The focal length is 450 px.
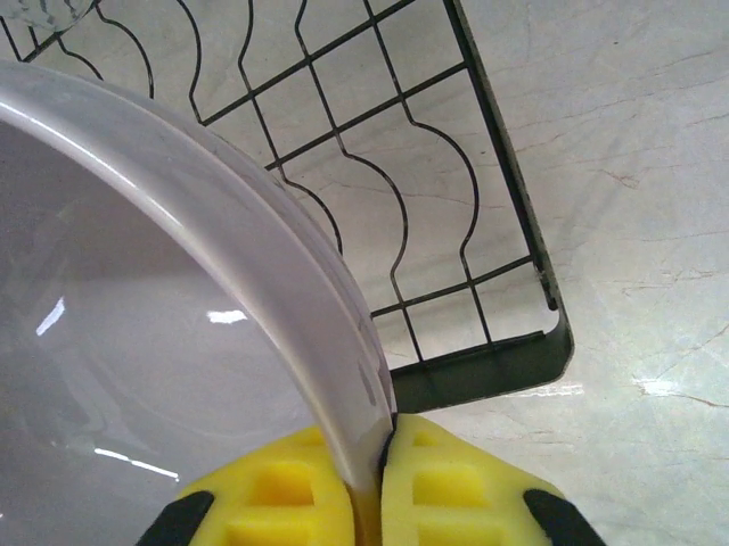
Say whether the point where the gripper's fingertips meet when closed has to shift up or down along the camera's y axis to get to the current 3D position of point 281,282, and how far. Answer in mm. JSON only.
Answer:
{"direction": "up", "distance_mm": 34}

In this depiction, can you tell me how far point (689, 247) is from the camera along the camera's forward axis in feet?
0.648

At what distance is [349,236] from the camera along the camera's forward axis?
252mm

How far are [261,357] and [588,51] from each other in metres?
0.190

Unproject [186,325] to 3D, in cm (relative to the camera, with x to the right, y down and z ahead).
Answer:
(-5.0, 1.5, 12.8)

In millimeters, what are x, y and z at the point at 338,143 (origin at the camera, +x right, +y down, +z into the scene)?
(-11, -71, 243)

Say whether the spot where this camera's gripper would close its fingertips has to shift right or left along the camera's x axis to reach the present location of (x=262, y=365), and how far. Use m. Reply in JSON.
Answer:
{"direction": "left", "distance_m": 0.028}

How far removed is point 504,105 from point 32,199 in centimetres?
19.1

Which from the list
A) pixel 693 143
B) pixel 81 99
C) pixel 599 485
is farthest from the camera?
pixel 599 485

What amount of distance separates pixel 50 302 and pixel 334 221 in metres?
0.148

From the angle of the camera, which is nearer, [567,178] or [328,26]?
[567,178]

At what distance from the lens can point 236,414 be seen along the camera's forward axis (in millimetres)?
135

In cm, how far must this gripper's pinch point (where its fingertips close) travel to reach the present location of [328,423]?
3.1

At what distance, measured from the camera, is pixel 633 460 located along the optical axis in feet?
0.737

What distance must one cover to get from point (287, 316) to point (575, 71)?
197 mm

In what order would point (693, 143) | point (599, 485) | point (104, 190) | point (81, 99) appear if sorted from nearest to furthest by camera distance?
point (81, 99) → point (104, 190) → point (693, 143) → point (599, 485)

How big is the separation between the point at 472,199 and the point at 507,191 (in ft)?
0.057

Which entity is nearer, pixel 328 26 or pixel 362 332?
pixel 362 332

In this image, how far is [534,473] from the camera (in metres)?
0.244

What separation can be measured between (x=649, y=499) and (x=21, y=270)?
0.948 ft

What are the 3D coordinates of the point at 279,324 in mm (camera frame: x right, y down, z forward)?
(-11, 7, 63)

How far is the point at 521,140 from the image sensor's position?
0.212m

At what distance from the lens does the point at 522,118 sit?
0.210 meters

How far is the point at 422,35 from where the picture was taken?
217 millimetres

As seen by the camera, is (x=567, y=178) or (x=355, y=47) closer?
(x=567, y=178)

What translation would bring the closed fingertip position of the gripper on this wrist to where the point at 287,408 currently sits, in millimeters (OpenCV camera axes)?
(-22, 3, 34)

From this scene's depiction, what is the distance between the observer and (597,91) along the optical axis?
0.646 ft
